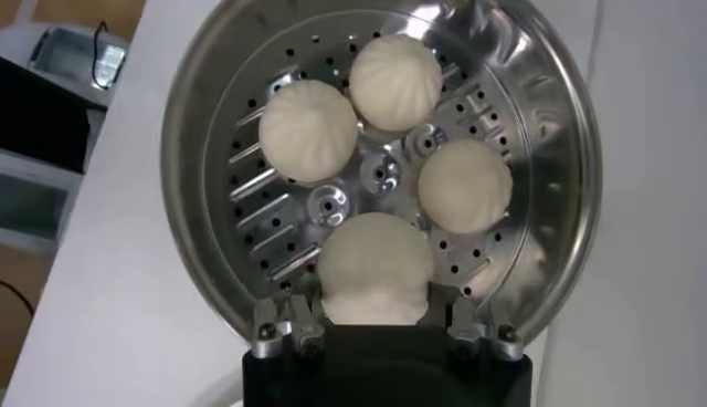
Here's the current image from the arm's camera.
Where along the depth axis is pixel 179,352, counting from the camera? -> 40.6 cm
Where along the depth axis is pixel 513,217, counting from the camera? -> 32.1 cm
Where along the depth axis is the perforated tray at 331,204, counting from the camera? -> 29.9 cm
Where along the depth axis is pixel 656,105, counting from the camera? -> 53.6 cm
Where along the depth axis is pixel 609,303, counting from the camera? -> 48.7 cm
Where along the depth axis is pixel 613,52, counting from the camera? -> 53.7 cm
